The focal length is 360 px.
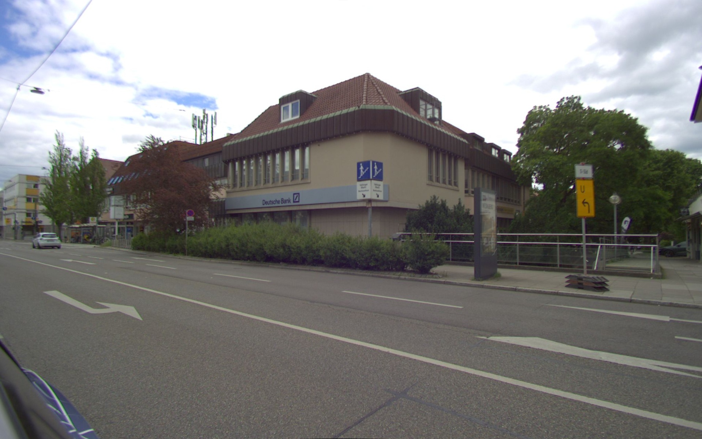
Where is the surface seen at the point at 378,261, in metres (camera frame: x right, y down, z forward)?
(1.16, 1.46, 12.66)

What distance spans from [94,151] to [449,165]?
4693 centimetres

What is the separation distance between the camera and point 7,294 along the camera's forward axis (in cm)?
858

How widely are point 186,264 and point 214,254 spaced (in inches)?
98.8

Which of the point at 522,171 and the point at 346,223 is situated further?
the point at 522,171

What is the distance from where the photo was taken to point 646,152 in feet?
101

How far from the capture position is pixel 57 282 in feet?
34.2

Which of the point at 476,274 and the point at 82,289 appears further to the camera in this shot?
the point at 476,274

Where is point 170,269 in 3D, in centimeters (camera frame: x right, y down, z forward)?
(-696, 199, 1453)

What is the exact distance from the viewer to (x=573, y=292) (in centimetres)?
824

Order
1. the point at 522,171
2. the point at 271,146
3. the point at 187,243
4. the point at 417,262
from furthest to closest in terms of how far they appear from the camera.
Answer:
the point at 522,171 > the point at 271,146 > the point at 187,243 > the point at 417,262

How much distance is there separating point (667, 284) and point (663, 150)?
49480 mm

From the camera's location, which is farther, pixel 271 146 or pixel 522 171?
pixel 522 171

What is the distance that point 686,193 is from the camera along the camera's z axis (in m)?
48.0

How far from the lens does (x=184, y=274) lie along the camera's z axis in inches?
489

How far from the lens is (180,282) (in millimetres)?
10356

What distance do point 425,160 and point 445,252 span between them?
1346 cm

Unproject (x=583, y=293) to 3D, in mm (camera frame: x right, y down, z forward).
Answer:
(5302, 1626, 8138)

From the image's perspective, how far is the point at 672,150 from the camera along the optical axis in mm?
45894

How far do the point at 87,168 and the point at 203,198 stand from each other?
113 ft

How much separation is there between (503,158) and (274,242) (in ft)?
104

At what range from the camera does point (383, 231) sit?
841 inches

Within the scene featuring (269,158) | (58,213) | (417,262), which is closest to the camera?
(417,262)
